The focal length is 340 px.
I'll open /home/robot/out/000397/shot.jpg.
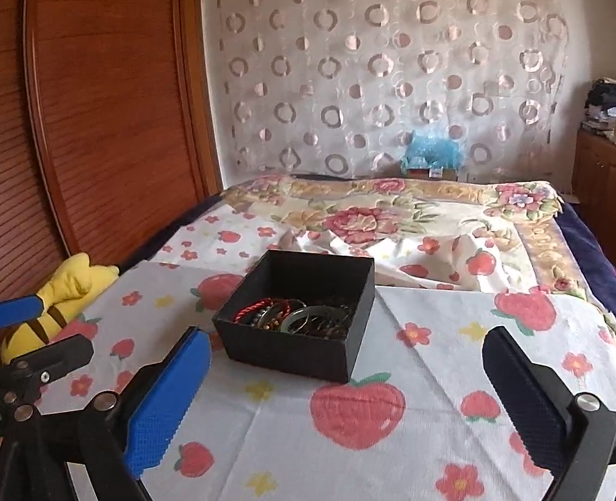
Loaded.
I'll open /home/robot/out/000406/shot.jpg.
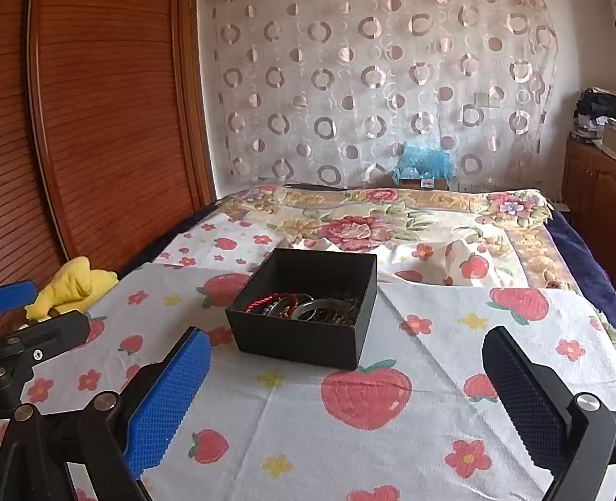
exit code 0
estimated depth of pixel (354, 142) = 2.06 metres
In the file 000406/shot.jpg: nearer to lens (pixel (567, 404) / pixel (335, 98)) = pixel (567, 404)
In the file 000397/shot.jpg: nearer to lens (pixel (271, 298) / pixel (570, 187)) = pixel (271, 298)
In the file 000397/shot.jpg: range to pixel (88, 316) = 0.41 metres
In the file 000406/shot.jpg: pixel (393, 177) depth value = 2.06 metres
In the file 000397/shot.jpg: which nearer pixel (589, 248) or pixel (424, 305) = pixel (424, 305)
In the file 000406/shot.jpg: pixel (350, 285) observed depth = 0.38 metres
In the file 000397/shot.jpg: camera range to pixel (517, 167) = 1.75 metres
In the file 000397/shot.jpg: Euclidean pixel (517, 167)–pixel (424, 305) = 1.91 metres
